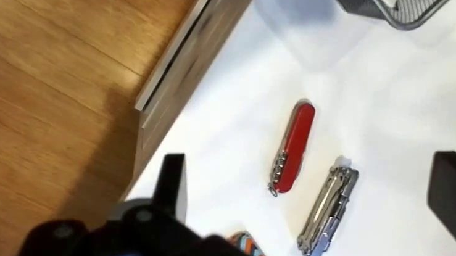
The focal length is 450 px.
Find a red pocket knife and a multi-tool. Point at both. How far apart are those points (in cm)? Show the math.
Red pocket knife: at (286, 166), depth ≈ 42.5 cm
Multi-tool: at (314, 240), depth ≈ 44.3 cm
Difference across the image ≈ 8.0 cm
Depth difference = 44.3 − 42.5 = 1.8 cm
Straight-line distance = √(difference across the image² + depth difference²) = √(8.0² + 1.8²) = 8.2 cm
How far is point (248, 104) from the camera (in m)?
0.425
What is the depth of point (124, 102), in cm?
125.3
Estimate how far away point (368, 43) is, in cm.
43.3
